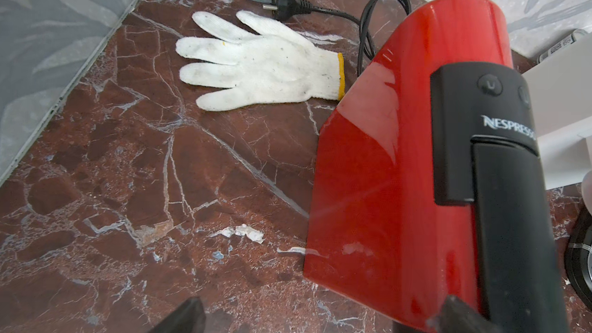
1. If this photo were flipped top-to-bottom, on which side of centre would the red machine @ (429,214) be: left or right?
right
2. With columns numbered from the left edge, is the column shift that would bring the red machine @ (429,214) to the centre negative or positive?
negative
